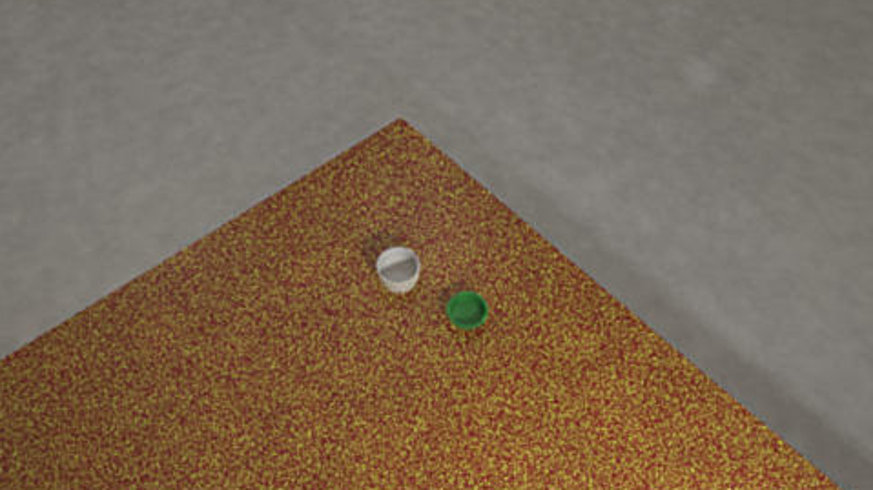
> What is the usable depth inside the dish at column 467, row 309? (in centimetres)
1.3 centimeters
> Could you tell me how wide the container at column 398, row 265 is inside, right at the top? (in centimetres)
5.5 centimeters
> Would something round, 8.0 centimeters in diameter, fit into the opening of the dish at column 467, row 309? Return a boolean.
false
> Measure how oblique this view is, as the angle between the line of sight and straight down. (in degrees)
34°
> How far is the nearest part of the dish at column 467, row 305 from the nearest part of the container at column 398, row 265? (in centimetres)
5.4 centimeters
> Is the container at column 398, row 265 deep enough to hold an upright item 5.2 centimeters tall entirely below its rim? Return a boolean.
false
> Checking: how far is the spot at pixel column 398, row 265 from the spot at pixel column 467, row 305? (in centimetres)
11.5 centimeters
